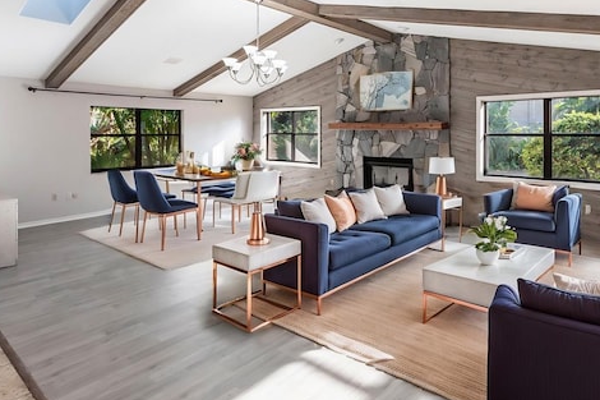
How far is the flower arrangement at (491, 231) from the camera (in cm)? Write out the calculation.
Opposite edges: (473, 233), (516, 233)
Actual span ≈ 34.8 cm
Span in the image = 516 − 473 = 43 px
Focal length ≈ 440 px
Depth = focal length × actual span ÷ span in the image = 440 × 34.8 ÷ 43 = 356.1 cm
